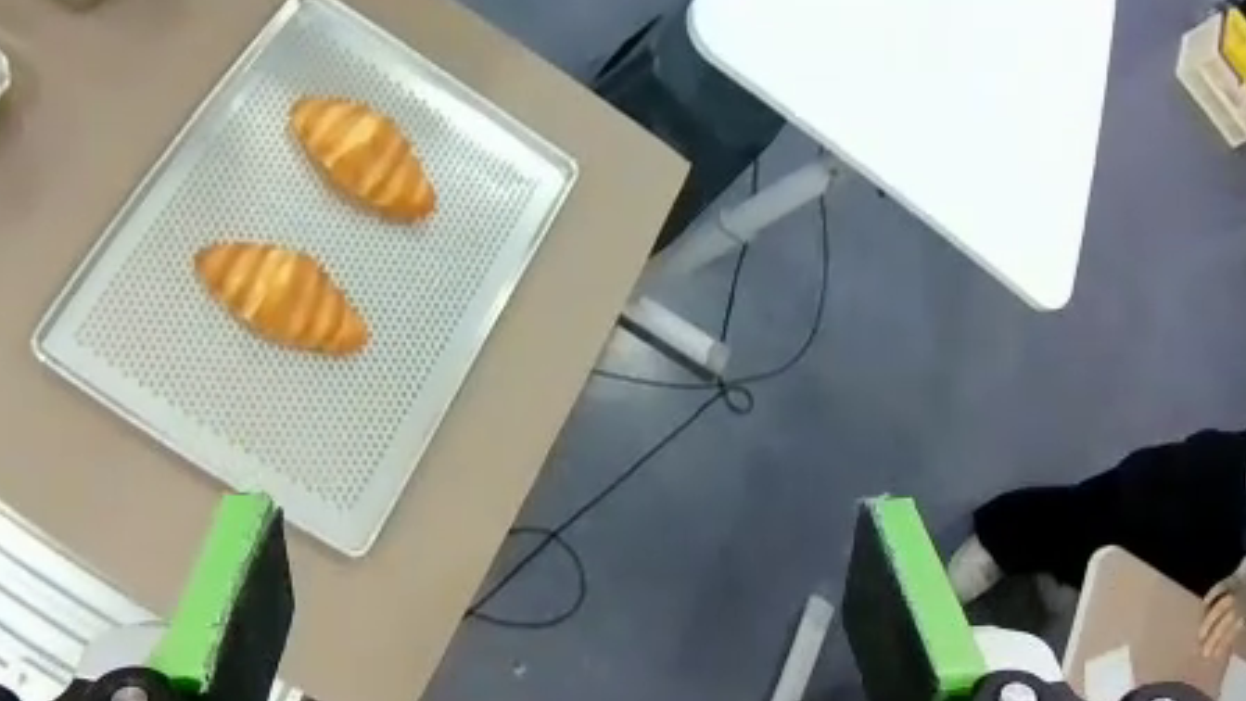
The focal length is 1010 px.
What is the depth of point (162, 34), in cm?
81.4
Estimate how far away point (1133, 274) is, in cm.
254.6
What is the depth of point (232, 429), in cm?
74.0
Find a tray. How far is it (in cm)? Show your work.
Pixel: (329, 435)
Opposite edges: (160, 161), (468, 367)
Apparent span = sqrt((468 - 160)^2 + (367 - 161)^2) = 371 px
Physical span ≈ 30.7 cm
Distance from the camera = focal length * physical span / apparent span = 1010 * 30.7 / 371 = 83.6 cm
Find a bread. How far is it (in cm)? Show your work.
Pixel: (279, 290)
Opposite edges: (229, 243), (341, 355)
Apparent span = sqrt((341 - 229)^2 + (355 - 243)^2) = 158 px
Physical span ≈ 12.4 cm
Distance from the camera = focal length * physical span / apparent span = 1010 * 12.4 / 158 = 79.3 cm
